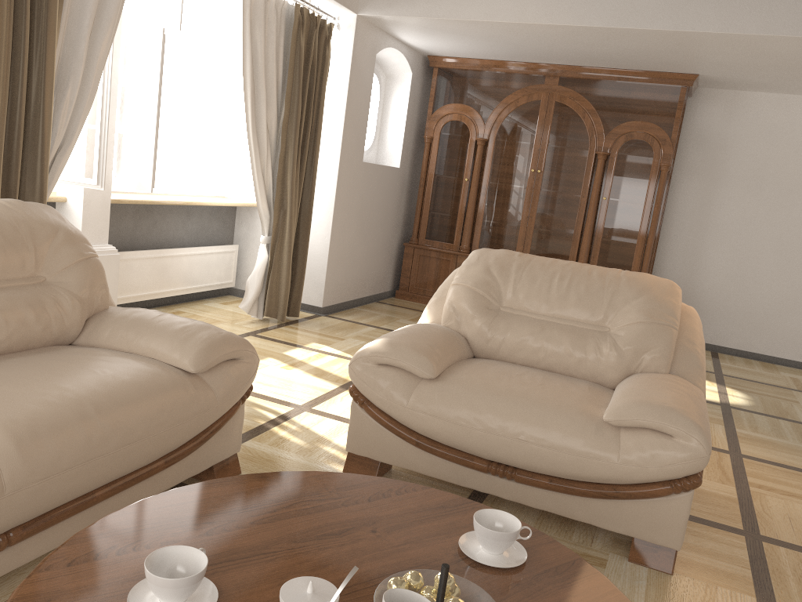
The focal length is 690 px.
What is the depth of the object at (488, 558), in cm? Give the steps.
Opposite edges: (458, 542), (527, 558)
Real size ~ 15.3 cm
Size in pixels = sqrt((527 - 458)**2 + (558 - 542)**2) = 71 px
Distance = focal length * real size / size in pixels = 690 * 15.3 / 71 = 148.7 cm
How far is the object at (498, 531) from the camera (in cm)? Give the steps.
Opposite edges: (474, 530), (531, 530)
Real size ~ 12.4 cm
Size in pixels = 531 - 474 = 57 px
Distance = focal length * real size / size in pixels = 690 * 12.4 / 57 = 150.1 cm
